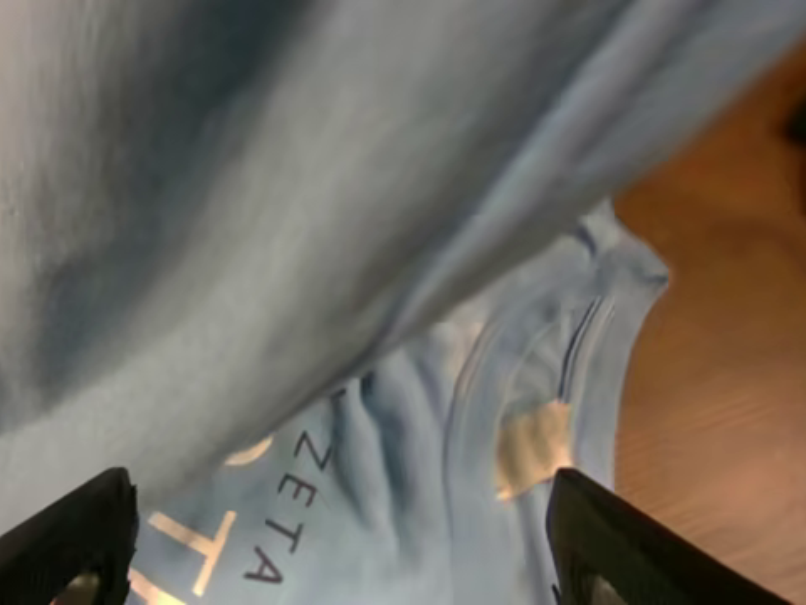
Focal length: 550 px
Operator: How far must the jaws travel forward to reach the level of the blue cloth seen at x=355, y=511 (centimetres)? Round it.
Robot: 8
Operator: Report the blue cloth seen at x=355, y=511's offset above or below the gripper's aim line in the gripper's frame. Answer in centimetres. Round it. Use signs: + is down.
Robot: 9
